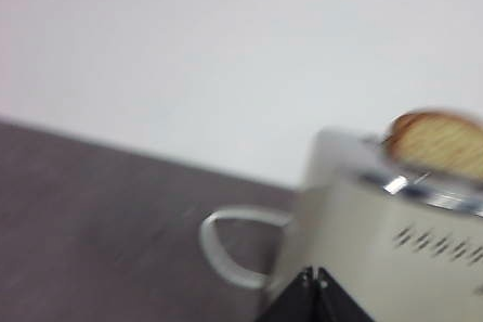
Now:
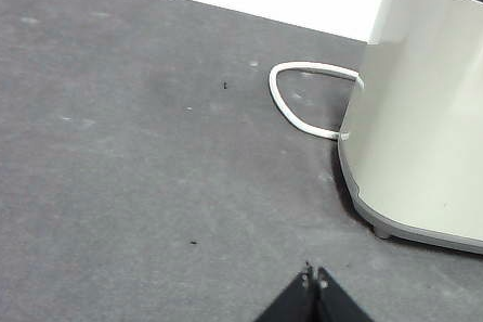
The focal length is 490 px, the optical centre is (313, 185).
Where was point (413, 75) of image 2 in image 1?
[329, 246]
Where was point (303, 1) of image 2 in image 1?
[237, 153]
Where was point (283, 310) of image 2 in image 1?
on the gripper
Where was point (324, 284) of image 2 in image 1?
on the gripper
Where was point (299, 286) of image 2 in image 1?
on the gripper
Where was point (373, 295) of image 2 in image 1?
out of view
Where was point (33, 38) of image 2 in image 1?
out of view
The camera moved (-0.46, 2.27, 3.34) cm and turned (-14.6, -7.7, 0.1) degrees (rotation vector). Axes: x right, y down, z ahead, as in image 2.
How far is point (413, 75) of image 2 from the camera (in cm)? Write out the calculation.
Match in image 1: (329, 246)
Lens distortion: small
Corrected for the turn = (329, 246) rotated by (14.6, 7.7, -0.1) degrees = (396, 120)
Shift in y = 120 − 75 = 45 px
Pixels from centre = 120 − 185 = -65 px
Depth = (focal length × move down − pixels from centre × move ahead) ÷ shift = (490 × 2.27 − (-65) × 3.34) ÷ 45 = (1112.3 − (-217.1)) ÷ 45 = 1329.4 ÷ 45 = 29.5 cm
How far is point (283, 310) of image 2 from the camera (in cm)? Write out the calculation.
Match in image 1: it moves with the camera, so can't triangulate
Estimated depth ≈ 10.4 cm
